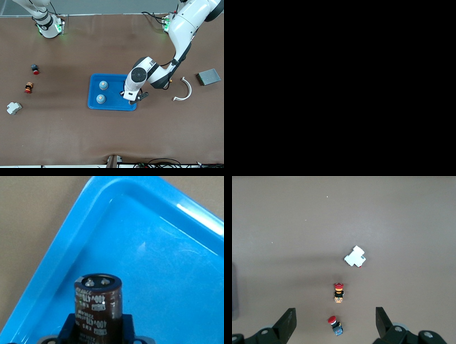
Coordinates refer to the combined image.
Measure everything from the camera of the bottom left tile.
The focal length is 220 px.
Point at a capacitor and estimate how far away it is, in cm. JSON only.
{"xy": [98, 322], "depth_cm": 13.3}
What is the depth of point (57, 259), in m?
0.18
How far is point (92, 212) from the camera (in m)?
0.18
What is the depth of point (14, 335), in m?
0.20
